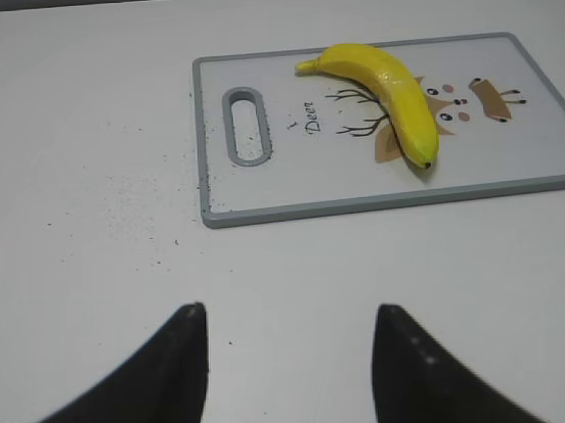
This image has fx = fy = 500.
1. Find the depth of the spot at pixel (532, 36). Use cm.
I'd say 56cm.
2. Find the depth of the spot at pixel (33, 340). Use cm.
I'd say 36cm.
3. Find the depth of the spot at pixel (324, 12). Use cm.
I'd say 60cm.
4. Find the depth of the spot at pixel (340, 290). Use cm.
I'd say 37cm.
